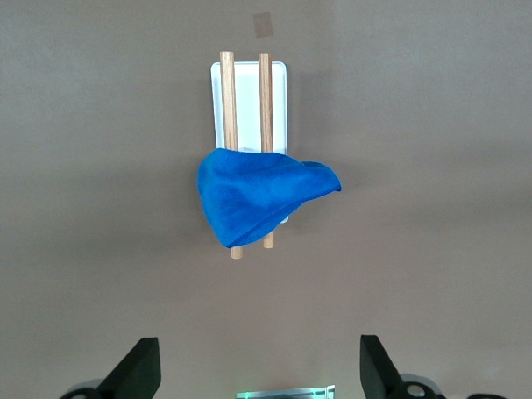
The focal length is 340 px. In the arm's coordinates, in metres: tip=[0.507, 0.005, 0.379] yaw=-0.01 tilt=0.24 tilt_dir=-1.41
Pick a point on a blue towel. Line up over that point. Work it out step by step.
Blue towel: pixel (250, 190)
Spot straight below the gripper: (264, 199)
Error right in the image ≈ -0.016 m
Error up in the image ≈ 0.012 m
Image right, in the arm's axes = (cos(yaw), sin(yaw)) = (cos(-0.01), sin(-0.01)) = (1.000, -0.010)
Image up, in the arm's axes = (-sin(yaw), cos(yaw)) = (0.010, 1.000)
Move = error right · image right + error up · image up = -0.016 · (1.000, -0.010) + 0.012 · (0.010, 1.000) = (-0.016, 0.012) m
Goal = tip + move = (0.507, 0.005) + (-0.016, 0.012) = (0.491, 0.017) m
Length of the move = √((-0.016)² + 0.012²) = 0.02000 m
Lined up before moving (within 0.02 m)? 0.02000 ≥ 0.02, so no
